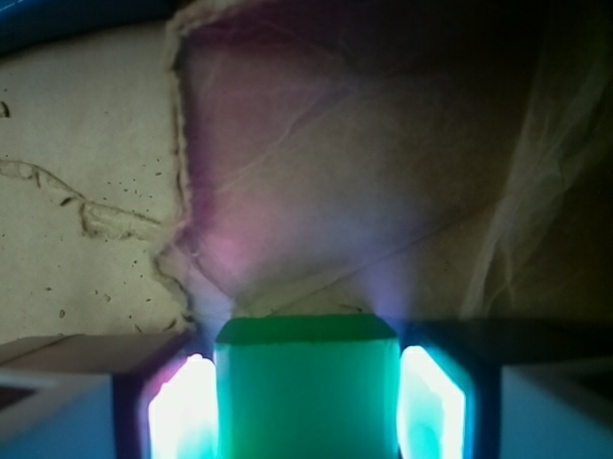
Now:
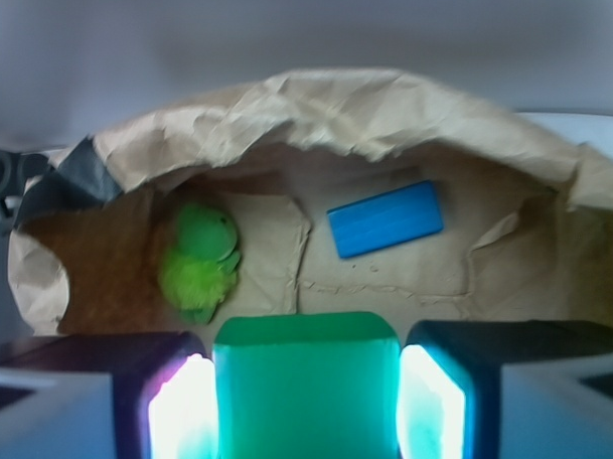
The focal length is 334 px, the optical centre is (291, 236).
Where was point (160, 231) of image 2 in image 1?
out of view
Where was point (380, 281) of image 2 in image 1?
[12, 144]
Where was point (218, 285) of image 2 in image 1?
out of view
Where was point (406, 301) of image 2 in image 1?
[55, 215]
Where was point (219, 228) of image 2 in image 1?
out of view
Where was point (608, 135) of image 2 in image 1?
out of view
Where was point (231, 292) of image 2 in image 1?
out of view
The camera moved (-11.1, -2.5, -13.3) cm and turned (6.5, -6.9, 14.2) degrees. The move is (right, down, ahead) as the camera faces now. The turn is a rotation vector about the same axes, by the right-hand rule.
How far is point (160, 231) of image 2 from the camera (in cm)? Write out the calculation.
Same point in image 1: out of view, so can't triangulate
Depth ≈ 22.3 cm
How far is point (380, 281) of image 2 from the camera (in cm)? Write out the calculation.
Same point in image 1: (12, 144)
Lens distortion: too large to triangulate
Depth ≈ 20.9 cm
